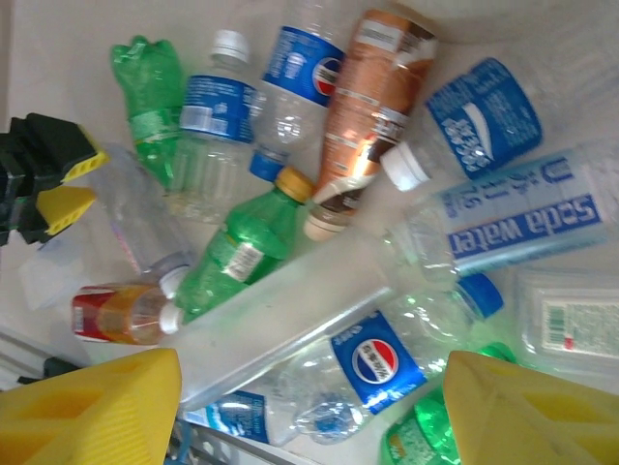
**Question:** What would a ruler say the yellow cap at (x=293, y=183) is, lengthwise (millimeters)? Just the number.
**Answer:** 31

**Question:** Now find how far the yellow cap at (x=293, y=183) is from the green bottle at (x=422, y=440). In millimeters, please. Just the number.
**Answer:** 199

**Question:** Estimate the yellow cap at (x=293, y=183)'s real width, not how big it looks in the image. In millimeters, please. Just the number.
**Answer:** 19

